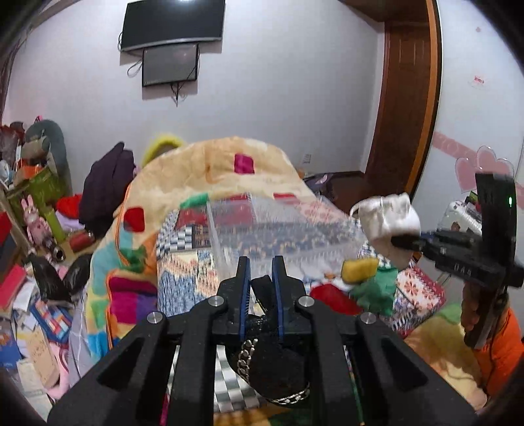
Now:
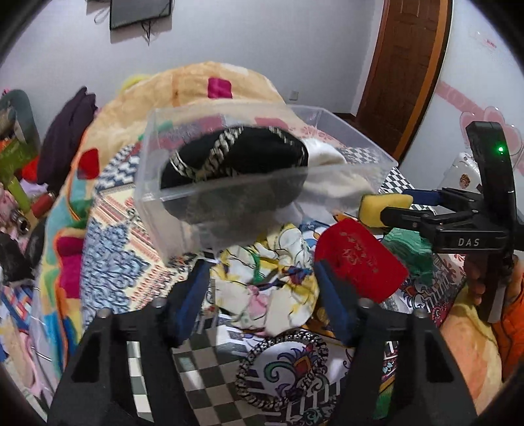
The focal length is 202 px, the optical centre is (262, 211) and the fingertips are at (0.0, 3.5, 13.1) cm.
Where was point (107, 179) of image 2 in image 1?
[170, 243]
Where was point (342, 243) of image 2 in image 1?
[325, 295]
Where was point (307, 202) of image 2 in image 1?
[308, 266]
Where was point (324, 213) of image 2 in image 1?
[318, 273]
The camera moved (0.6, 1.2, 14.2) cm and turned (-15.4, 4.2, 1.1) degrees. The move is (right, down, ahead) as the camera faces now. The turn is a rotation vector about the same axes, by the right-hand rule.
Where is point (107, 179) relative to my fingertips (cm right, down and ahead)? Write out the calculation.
Same point in image 1: (170, 243)
Lens distortion: too large to triangulate
Depth by eye ≈ 21.4 cm
Right of the camera ≈ -21.3 cm
Down from the camera ≈ -4.5 cm
From the fingertips = (right, down, depth) − fingertips = (-21.3, -4.5, 21.4) − (0.0, 3.5, 13.1) = (-21.3, -8.0, 8.3) cm
Would the fingertips close on that exact spot? no
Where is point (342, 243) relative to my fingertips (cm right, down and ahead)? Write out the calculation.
Same point in image 1: (325, 295)
Lens distortion: too large to triangulate
Depth by eye ≈ 13.6 cm
Right of the camera ≈ 5.8 cm
Down from the camera ≈ 2.3 cm
From the fingertips = (right, down, depth) − fingertips = (5.8, 2.3, 13.6) − (0.0, 3.5, 13.1) = (5.8, -1.2, 0.5) cm
Would the fingertips close on that exact spot? no
